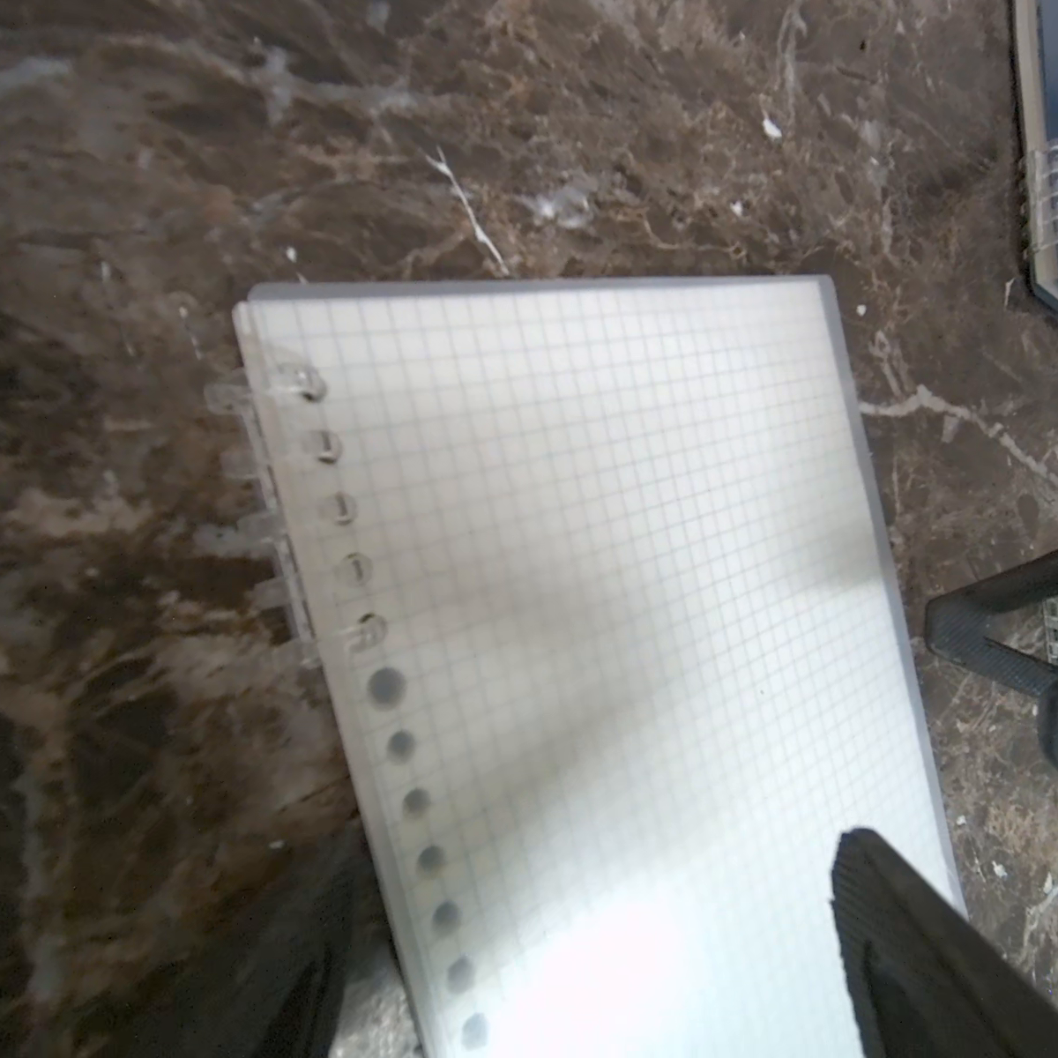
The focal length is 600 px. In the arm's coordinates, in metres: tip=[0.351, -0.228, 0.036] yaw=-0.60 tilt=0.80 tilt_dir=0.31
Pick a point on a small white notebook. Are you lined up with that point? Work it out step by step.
Small white notebook: at (572, 497)
Spot straight below the gripper: (526, 817)
Error right in the picture ≈ 0.009 m
Error up in the picture ≈ 0.059 m
Picture right, in the arm's axes = (cos(yaw), sin(yaw)) = (cos(-0.60), sin(-0.60)) = (0.825, -0.565)
Picture up, in the arm's axes = (-sin(yaw), cos(yaw)) = (0.565, 0.825)
Move = error right · picture right + error up · picture up = 0.009 · (0.825, -0.565) + 0.059 · (0.565, 0.825) = (0.041, 0.044) m
Goal = tip + move = (0.351, -0.228) + (0.041, 0.044) = (0.392, -0.184) m
Length of the move = √(0.041² + 0.044²) = 0.060 m
Lined up (within 0.02 m)? 0.060 ≥ 0.02, so no
